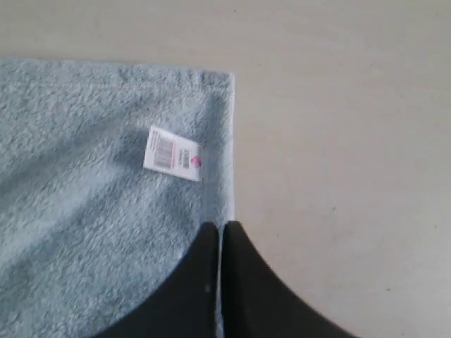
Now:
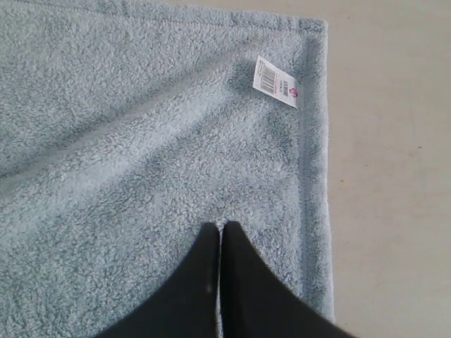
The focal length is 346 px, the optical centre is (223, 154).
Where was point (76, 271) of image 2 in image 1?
out of view
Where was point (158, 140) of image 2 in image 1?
[25, 241]
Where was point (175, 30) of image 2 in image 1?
[48, 94]
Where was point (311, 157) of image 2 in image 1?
hidden
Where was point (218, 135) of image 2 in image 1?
[103, 224]
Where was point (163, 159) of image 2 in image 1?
[32, 263]
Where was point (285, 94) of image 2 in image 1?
[186, 166]
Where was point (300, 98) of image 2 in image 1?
[204, 168]
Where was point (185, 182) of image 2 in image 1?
[62, 289]
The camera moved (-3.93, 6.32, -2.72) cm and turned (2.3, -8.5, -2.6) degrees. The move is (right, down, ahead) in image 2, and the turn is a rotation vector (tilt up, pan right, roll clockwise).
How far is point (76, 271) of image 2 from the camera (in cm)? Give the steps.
Match in image 1: out of view, so can't triangulate
Estimated depth ≈ 20.8 cm
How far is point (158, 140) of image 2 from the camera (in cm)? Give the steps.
Match in image 1: (25, 241)
Lens distortion: small
Corrected for the turn = (25, 241) rotated by (-2.3, 8.5, 2.6) degrees = (83, 242)
Disparity in y = 242 − 140 = 102 px
Pixels from centre = 242 − 154 = 88 px
Depth = (focal length × move down − pixels from centre × move ahead) ÷ disparity = (346 × 6.32 − 88 × (-2.72)) ÷ 102 = (2186.72 − (-239.36)) ÷ 102 = 2426.08 ÷ 102 = 23.8 cm
